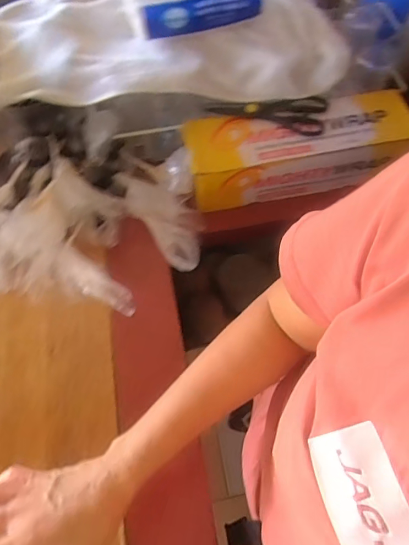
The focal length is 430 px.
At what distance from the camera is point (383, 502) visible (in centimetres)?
23.5

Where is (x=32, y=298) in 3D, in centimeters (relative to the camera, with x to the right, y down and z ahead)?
(-24.5, 3.6, 63.3)

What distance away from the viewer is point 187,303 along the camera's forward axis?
3.829 feet

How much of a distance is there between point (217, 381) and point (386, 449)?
192 millimetres

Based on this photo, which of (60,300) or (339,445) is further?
(60,300)

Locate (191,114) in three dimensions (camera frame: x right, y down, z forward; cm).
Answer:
(-2.1, -25.3, 67.5)

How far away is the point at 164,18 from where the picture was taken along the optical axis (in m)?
0.601

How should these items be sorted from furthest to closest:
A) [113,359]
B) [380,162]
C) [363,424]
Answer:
[380,162] > [113,359] > [363,424]

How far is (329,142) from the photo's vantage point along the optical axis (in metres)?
0.640

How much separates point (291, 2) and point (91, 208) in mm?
472

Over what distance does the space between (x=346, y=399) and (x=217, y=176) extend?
0.440 m

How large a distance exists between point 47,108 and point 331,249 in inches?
21.03

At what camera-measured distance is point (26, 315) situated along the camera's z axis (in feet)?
2.063

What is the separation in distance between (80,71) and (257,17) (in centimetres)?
28.6

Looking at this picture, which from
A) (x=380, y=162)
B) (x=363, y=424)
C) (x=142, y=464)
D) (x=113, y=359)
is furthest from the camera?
(x=380, y=162)

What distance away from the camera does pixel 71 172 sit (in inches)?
26.03

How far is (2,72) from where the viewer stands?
71.1cm

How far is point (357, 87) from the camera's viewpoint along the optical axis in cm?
68.4

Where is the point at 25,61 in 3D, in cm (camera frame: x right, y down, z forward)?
(-28.8, -33.9, 68.4)

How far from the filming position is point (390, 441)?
9.13 inches
